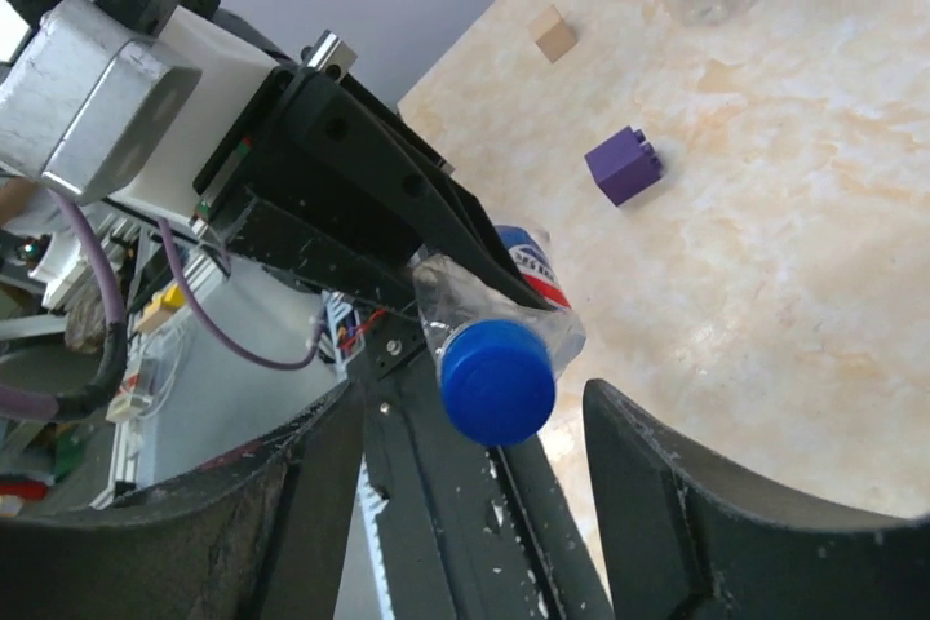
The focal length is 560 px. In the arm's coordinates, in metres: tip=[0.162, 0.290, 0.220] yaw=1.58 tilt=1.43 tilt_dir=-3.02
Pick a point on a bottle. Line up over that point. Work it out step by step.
Bottle: at (506, 345)
Spot straight below the gripper: (475, 390)
Error right in the picture ≈ 0.015 m
Error up in the picture ≈ 0.005 m
Picture right, in the arm's axes = (cos(yaw), sin(yaw)) = (cos(1.58), sin(1.58)) = (-0.009, 1.000)
Picture up, in the arm's axes = (-sin(yaw), cos(yaw)) = (-1.000, -0.009)
Move = error right × picture right + error up × picture up = 0.015 × (-0.009, 1.000) + 0.005 × (-1.000, -0.009) = (-0.005, 0.015) m
New position = tip + move = (0.162, 0.290) + (-0.005, 0.015) = (0.157, 0.305) m
Length of the move = √((-0.005)² + 0.015²) = 0.016 m
Lined up before moving (within 0.02 m)? 0.016 < 0.02, so yes
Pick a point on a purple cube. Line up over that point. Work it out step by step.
Purple cube: at (624, 162)
Spot straight below the gripper: (475, 390)
Error right in the picture ≈ -0.004 m
Error up in the picture ≈ 0.224 m
Picture right, in the arm's axes = (cos(yaw), sin(yaw)) = (cos(1.58), sin(1.58)) = (-0.009, 1.000)
Picture up, in the arm's axes = (-sin(yaw), cos(yaw)) = (-1.000, -0.009)
Move = error right × picture right + error up × picture up = -0.004 × (-0.009, 1.000) + 0.224 × (-1.000, -0.009) = (-0.224, -0.006) m
New position = tip + move = (0.162, 0.290) + (-0.224, -0.006) = (-0.062, 0.284) m
Length of the move = √((-0.224)² + (-0.006)²) = 0.224 m
Lined up before moving (within 0.02 m)? 0.224 ≥ 0.02, so no
